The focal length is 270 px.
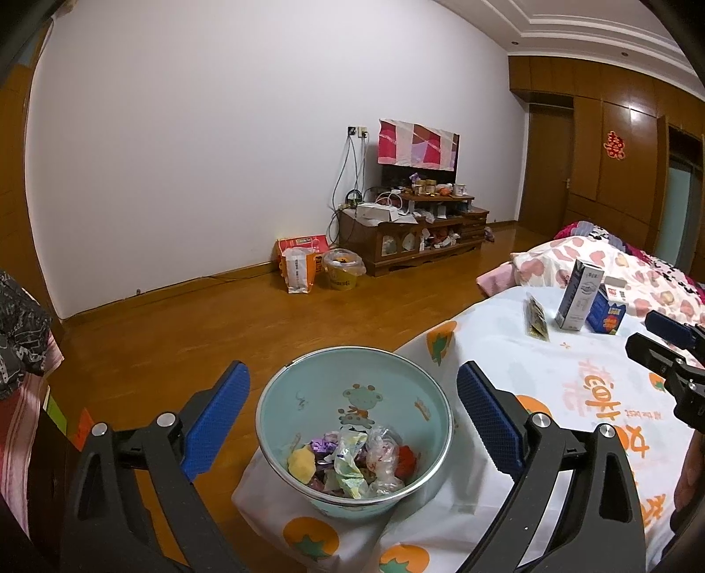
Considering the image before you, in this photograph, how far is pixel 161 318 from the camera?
1.394 meters

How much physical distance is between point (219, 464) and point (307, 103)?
6.937 ft

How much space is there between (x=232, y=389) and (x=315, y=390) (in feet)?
1.046

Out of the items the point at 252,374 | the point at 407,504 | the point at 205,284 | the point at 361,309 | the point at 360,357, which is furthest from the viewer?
the point at 205,284

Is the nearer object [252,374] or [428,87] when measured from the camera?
[252,374]

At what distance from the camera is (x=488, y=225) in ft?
10.896

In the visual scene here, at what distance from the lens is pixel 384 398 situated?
378mm

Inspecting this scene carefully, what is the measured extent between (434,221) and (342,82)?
4.359ft

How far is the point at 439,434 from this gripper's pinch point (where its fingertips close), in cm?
20.4

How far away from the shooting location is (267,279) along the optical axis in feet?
6.153

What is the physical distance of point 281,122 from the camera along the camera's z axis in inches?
61.20

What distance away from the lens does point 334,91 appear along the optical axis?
1.623 m

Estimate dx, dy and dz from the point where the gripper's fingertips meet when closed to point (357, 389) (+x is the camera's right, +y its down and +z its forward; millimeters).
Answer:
(8, 119, 272)

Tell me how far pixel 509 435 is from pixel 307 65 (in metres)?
2.166

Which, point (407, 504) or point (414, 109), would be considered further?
point (414, 109)

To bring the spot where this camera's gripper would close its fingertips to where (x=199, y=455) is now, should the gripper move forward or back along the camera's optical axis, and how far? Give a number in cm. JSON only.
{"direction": "back", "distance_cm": 6.4}

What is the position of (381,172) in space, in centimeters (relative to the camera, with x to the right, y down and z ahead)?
(22.2, -91.1, 196.6)

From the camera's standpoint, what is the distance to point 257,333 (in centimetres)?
136.3

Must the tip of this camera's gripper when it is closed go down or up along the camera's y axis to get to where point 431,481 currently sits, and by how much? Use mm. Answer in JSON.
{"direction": "down", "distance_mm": 163}

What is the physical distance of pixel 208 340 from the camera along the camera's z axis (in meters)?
1.270

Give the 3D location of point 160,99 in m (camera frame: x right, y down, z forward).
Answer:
(-1.187, -1.172, 1.034)

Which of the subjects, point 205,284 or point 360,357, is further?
point 205,284

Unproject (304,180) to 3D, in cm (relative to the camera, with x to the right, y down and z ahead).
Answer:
(-34.8, -79.4, 184.0)

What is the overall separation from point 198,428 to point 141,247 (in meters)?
1.918

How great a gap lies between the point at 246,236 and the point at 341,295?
801mm

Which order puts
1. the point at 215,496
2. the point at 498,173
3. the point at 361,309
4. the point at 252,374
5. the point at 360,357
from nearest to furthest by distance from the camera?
the point at 360,357 → the point at 215,496 → the point at 252,374 → the point at 361,309 → the point at 498,173

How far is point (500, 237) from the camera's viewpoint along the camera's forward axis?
10.131 feet
